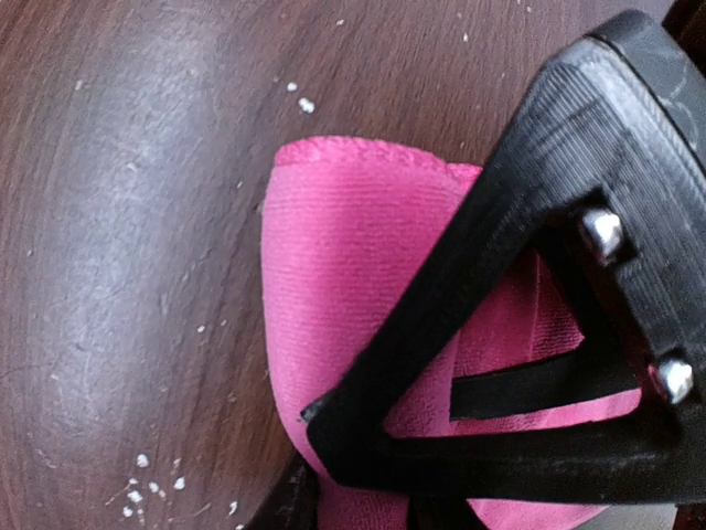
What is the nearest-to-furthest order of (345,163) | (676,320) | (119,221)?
1. (676,320)
2. (345,163)
3. (119,221)

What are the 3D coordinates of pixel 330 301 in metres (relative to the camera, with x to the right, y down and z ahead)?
(-0.005, 0.007, 0.065)

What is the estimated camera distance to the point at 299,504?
6.5cm

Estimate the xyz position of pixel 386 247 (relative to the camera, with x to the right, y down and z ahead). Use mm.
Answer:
(5, -3, 65)

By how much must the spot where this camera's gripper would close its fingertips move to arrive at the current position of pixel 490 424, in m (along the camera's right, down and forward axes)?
(0.038, -0.006, 0.008)

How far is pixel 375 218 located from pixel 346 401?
0.032m

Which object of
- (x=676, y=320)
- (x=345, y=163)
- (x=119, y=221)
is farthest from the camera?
(x=119, y=221)

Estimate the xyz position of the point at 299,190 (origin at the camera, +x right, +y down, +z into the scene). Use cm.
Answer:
(-1.1, -1.3, 6.5)

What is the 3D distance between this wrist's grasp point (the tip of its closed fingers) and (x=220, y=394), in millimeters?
44

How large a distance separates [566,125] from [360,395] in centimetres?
5.1

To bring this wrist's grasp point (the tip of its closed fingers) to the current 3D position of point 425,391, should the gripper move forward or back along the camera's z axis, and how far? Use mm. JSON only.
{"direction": "back", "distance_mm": 25}

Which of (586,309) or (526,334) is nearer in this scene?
(586,309)

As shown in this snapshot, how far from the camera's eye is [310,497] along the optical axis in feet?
0.246

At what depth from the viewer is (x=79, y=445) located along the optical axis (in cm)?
8.1

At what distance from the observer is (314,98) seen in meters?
0.100

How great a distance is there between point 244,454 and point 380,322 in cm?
6.7

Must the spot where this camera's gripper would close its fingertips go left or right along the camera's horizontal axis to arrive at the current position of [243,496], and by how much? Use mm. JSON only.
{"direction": "left", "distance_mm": 37}

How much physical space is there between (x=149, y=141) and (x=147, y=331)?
51 mm

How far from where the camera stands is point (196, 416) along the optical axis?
0.092 metres

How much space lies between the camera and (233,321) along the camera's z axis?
9.5 cm

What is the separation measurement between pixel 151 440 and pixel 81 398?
2.4 cm

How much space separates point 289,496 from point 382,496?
0.021 metres

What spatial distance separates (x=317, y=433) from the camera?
0.220ft

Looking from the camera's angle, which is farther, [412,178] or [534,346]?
[534,346]

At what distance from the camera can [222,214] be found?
9.4 cm

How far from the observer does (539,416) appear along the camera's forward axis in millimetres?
107

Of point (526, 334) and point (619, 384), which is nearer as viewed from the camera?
point (619, 384)
